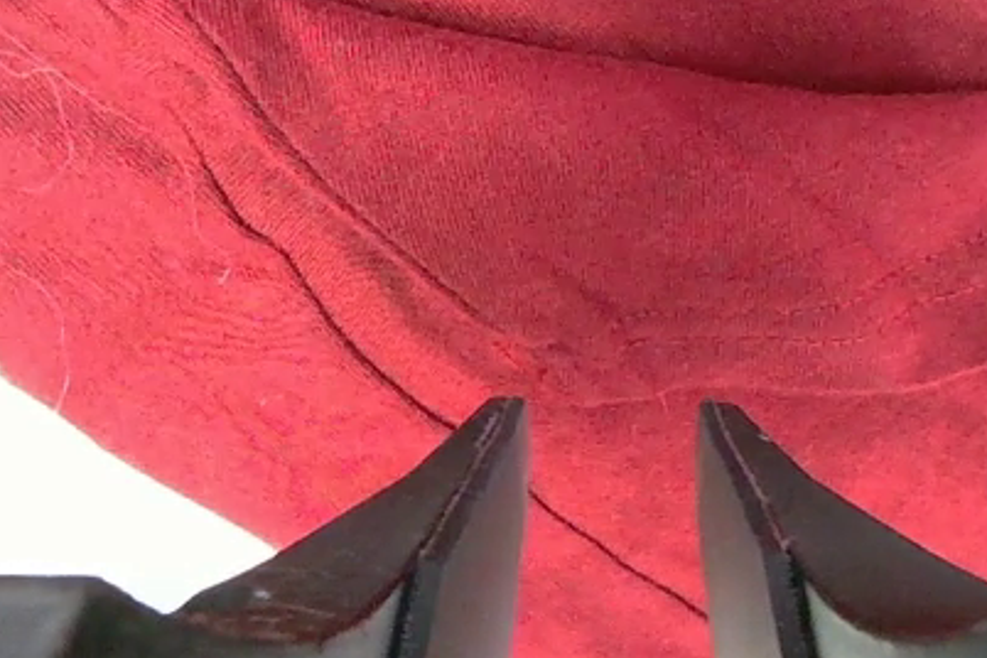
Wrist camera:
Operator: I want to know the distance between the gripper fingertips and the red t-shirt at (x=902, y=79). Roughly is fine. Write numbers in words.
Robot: Seven centimetres.
